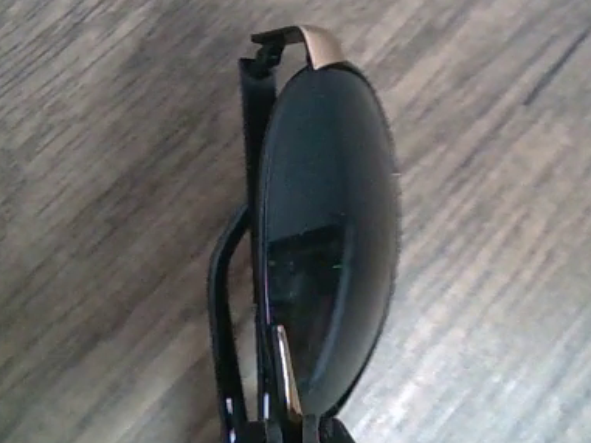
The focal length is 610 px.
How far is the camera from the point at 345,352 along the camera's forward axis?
0.325 ft

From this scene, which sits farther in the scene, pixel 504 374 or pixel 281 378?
pixel 504 374

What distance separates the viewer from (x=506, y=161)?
0.141 meters

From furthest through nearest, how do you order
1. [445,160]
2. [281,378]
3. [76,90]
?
[445,160] → [76,90] → [281,378]

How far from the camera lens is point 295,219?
0.093 metres

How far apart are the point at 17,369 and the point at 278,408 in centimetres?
5.8

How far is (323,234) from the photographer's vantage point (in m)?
0.095

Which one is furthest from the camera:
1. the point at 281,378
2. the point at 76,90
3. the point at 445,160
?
the point at 445,160

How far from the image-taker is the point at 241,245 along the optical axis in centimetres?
12.6

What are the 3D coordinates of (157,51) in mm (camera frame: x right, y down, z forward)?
(-27, -33, 119)

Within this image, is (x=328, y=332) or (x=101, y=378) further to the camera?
(x=101, y=378)

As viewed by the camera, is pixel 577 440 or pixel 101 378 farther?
pixel 577 440

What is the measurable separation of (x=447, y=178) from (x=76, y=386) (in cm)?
9.0

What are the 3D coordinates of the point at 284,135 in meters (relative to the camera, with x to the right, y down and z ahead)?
(-0.002, -0.013, 0.092)

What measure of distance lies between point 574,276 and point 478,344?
0.030 m

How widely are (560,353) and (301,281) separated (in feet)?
0.285

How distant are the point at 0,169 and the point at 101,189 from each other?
1.8 centimetres

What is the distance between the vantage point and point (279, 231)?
92 millimetres

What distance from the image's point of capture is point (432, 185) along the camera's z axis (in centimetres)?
13.6

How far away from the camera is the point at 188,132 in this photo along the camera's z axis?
4.79 inches

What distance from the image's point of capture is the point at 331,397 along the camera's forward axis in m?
0.100

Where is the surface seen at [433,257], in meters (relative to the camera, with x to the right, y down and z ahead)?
(0.031, 0.008, 0.137)

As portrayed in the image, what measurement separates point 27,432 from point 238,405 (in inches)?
1.64
